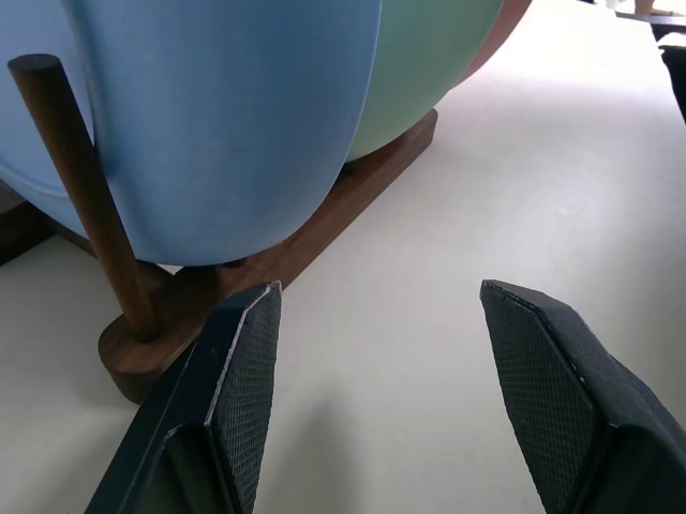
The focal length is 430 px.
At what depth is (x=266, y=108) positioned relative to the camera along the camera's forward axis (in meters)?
0.080

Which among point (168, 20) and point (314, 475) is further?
point (314, 475)

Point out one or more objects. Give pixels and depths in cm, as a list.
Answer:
- blue plate (236, 117): 8.0 cm

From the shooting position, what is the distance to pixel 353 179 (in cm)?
19.5

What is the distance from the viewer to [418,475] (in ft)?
0.389

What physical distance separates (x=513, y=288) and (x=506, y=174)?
163 millimetres

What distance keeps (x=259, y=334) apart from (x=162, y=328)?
49mm

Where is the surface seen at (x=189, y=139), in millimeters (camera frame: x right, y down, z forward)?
(-30, -23, 81)

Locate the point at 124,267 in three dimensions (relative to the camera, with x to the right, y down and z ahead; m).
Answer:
(-0.050, 0.002, 0.095)

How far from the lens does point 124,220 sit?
0.099 meters

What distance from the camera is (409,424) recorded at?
13.0 cm

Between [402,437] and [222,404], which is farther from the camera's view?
[402,437]

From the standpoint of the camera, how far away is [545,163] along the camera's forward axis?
24.8 centimetres

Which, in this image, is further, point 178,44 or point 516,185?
point 516,185

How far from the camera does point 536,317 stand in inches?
2.95

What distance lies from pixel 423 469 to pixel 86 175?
0.370 feet

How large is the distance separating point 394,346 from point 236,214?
0.269ft

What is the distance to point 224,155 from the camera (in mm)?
84
